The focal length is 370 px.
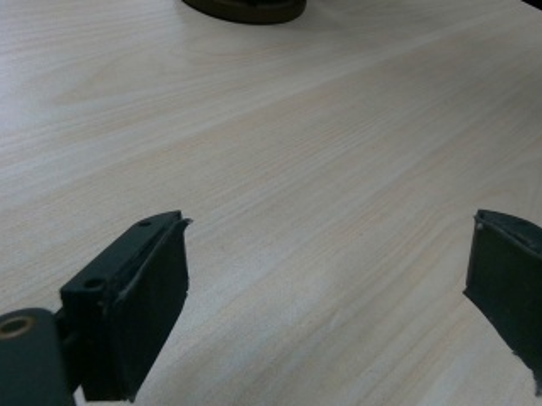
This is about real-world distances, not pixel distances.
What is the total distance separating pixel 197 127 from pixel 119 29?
0.338 ft

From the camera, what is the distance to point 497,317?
8.1cm

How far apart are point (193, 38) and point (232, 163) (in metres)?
0.117

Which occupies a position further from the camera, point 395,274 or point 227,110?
point 227,110

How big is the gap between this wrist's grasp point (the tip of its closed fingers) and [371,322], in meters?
0.046

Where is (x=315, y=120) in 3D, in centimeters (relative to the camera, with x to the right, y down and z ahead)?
(2.6, -4.7, 20.8)

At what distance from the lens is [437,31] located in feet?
1.066

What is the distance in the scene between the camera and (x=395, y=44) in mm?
291

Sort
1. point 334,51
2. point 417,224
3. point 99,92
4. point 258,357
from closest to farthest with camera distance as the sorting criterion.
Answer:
1. point 258,357
2. point 417,224
3. point 99,92
4. point 334,51

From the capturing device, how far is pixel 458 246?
0.164 m

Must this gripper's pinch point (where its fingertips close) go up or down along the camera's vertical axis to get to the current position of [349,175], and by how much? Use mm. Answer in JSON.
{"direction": "up", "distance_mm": 22}

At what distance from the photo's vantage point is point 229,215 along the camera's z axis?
0.510 ft

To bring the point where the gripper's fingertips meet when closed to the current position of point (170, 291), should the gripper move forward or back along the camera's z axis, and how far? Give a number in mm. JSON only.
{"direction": "back", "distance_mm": 26}

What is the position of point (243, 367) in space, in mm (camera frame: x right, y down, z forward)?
(-9, 52, 117)

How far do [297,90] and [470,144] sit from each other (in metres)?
0.112

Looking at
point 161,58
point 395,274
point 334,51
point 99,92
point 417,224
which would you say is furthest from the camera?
point 334,51

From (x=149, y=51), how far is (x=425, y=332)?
0.212 metres

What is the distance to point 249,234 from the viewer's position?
0.495ft

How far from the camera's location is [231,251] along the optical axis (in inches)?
5.69

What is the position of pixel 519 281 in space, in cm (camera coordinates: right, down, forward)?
(5.2, 1.7, 7.3)

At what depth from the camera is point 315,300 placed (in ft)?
0.446

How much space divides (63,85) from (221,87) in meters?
0.079

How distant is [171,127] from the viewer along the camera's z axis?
0.185 meters

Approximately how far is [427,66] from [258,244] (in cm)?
21.8

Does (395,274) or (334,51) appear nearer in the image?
(395,274)

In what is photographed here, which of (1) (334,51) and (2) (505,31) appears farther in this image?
(2) (505,31)

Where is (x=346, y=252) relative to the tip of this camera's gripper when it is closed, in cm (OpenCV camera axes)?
(1.3, 1.3, 4.0)
